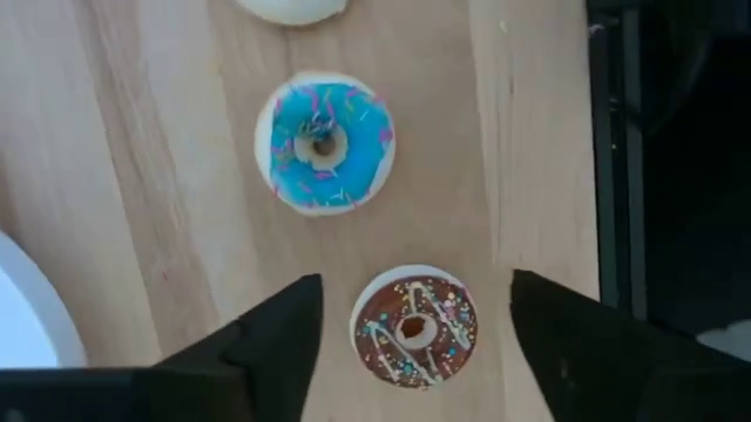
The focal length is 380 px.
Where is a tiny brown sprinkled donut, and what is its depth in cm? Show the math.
Pixel: (413, 321)
Endpoints: (350, 326), (477, 326)
Apparent size = 477 − 350 = 127 px
Physical size ≈ 4.8 cm
Distance = focal length × physical size ÷ apparent size = 380 × 4.8 ÷ 127 = 14.4 cm
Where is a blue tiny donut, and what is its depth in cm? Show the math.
Pixel: (324, 127)
Endpoints: (255, 144), (394, 144)
Apparent size = 394 − 255 = 139 px
Physical size ≈ 4.9 cm
Distance = focal length × physical size ÷ apparent size = 380 × 4.9 ÷ 139 = 13.4 cm
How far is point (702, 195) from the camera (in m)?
0.157
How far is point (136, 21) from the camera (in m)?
0.136
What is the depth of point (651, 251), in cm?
16.0
